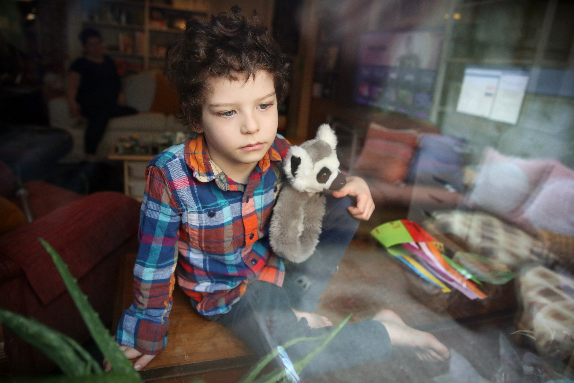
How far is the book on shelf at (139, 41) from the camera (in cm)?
320.7
